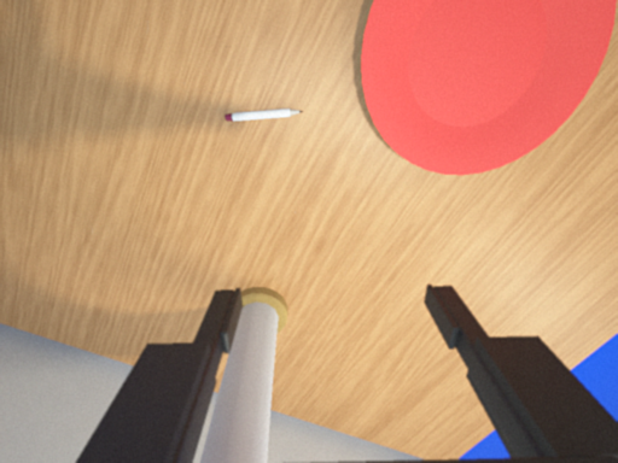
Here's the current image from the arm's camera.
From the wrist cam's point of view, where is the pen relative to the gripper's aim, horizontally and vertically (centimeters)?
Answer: 6 centimetres to the left, then 4 centimetres up
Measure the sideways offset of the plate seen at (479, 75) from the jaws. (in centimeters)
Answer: 19 centimetres to the right
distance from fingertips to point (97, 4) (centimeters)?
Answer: approximately 40 centimetres
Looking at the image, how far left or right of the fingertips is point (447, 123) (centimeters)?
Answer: 16 centimetres to the right
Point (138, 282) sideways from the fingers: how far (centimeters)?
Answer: 27 centimetres to the left
